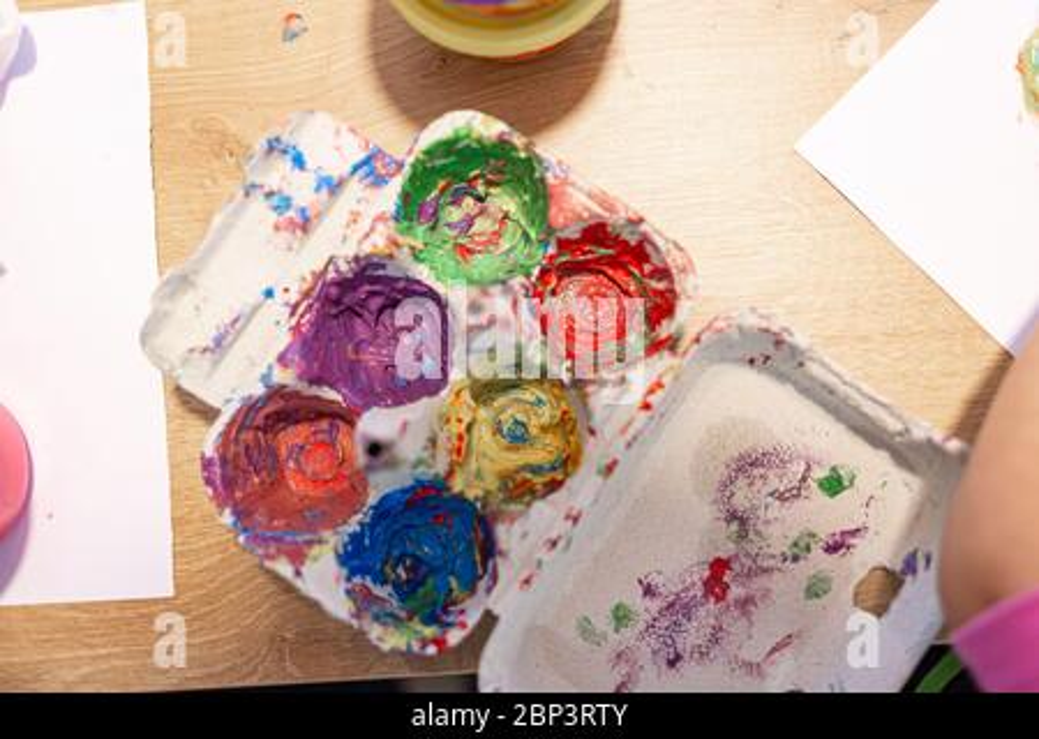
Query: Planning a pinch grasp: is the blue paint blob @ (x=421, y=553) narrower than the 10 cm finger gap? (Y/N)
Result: Y.
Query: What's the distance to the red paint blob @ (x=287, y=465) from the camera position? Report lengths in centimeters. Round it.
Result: Approximately 46 cm.
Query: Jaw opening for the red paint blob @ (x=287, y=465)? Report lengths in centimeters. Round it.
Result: Approximately 5 cm.
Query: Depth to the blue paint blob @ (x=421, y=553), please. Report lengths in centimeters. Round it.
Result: Approximately 45 cm.
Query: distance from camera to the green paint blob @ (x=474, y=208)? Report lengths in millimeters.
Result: Approximately 463 mm.
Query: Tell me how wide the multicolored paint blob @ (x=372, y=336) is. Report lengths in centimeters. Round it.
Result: Approximately 5 cm.
